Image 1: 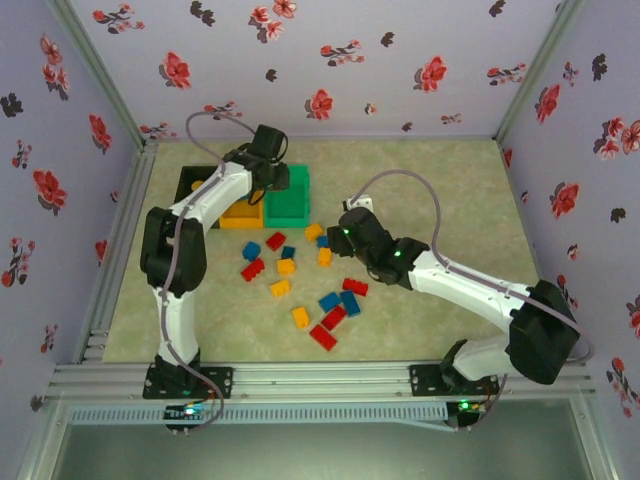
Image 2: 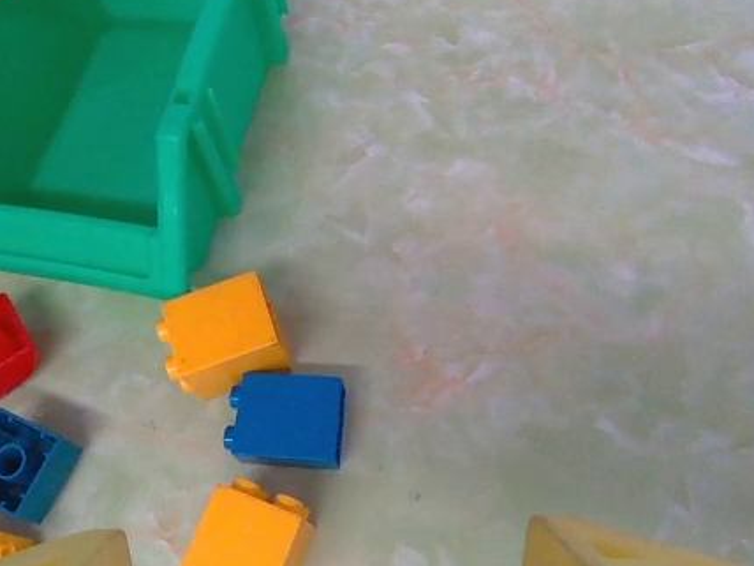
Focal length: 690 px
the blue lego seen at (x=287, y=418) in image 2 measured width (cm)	4.1
